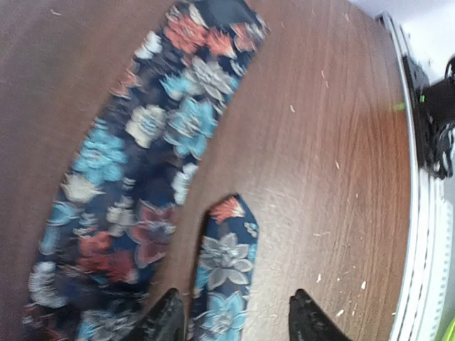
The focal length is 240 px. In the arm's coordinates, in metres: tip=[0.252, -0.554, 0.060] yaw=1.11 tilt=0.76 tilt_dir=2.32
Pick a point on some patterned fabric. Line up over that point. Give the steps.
Patterned fabric: pixel (111, 227)
Going straight down, the gripper lands at: (215, 286)
Gap right in the picture: about -0.059 m
Gap up in the picture: about 0.031 m
Picture right, in the arm's axes = (cos(yaw), sin(yaw)) = (cos(1.11), sin(1.11)) = (0.445, 0.896)
Picture up, in the arm's axes = (-sin(yaw), cos(yaw)) = (-0.896, 0.445)
Move = gap right * picture right + gap up * picture up = -0.059 * (0.445, 0.896) + 0.031 * (-0.896, 0.445) = (-0.054, -0.039) m
Goal = tip + move = (0.252, -0.554) + (-0.054, -0.039) = (0.198, -0.593) m
Length of the move = sqrt((-0.054)^2 + (-0.039)^2) = 0.067 m
Lined up before moving (within 0.02 m)? 0.067 >= 0.02, so no
